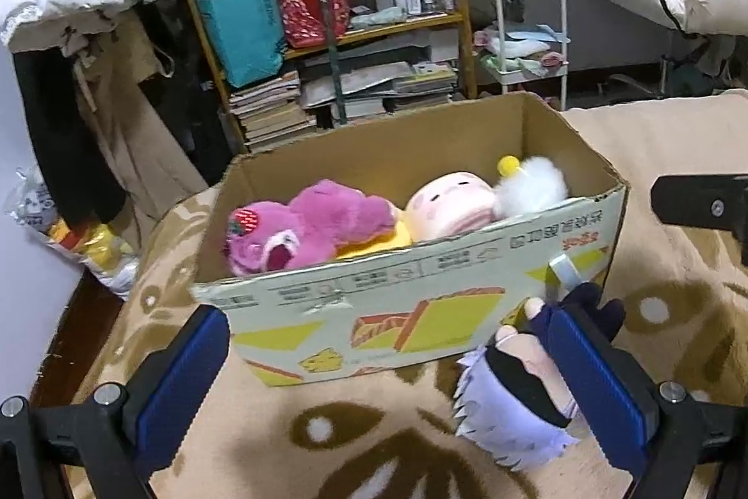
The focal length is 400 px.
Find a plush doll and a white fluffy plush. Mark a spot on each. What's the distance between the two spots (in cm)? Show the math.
Plush doll: pixel (329, 216), depth ≈ 25.2 cm
White fluffy plush: pixel (535, 188), depth ≈ 26.4 cm
Offset across the image ≈ 14.2 cm
Depth offset = 26.4 - 25.2 = 1.2 cm
Total distance = sqrt(offset across the image^2 + depth offset^2) = sqrt(14.2^2 + 1.2^2) = 14.3 cm
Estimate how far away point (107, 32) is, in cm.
71.8
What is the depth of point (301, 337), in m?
0.210
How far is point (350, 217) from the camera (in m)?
0.256
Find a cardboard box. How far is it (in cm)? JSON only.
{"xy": [418, 303], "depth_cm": 20.4}
